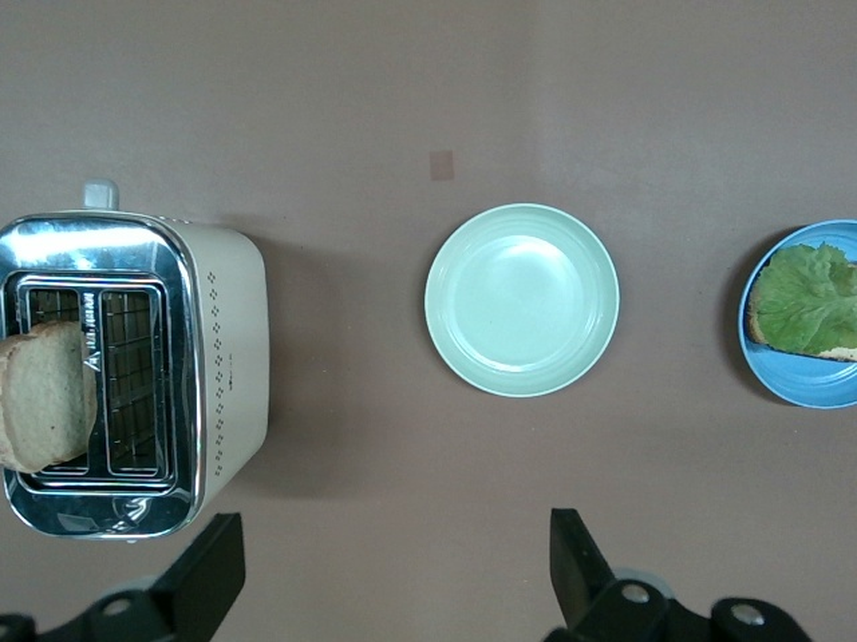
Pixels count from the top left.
Input: Is less or more of the toaster found on the photo's right half than on its left half?
Output: less
Input: Which vertical line of a 3x3 composition grid lies closer to the toaster: left or right?
Output: left
